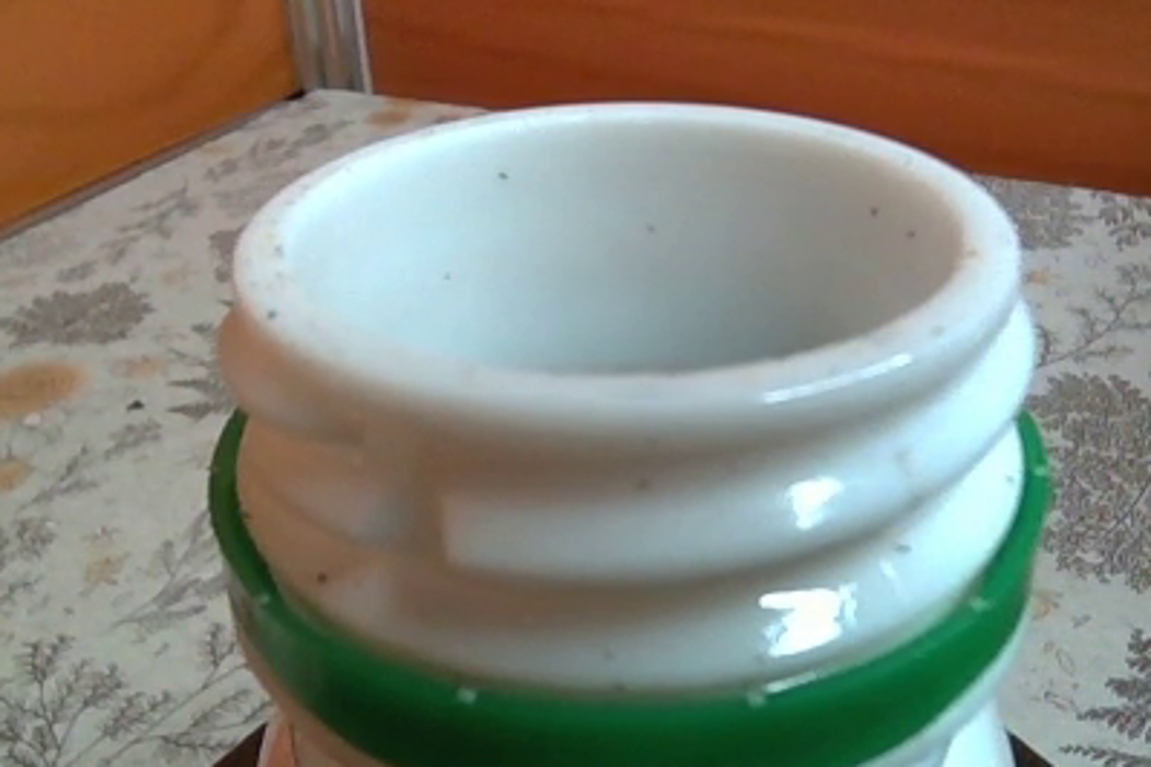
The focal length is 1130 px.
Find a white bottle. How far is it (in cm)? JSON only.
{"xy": [633, 474], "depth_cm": 4.7}
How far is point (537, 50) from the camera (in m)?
0.709
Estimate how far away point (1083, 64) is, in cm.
58.0
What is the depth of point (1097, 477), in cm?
36.3
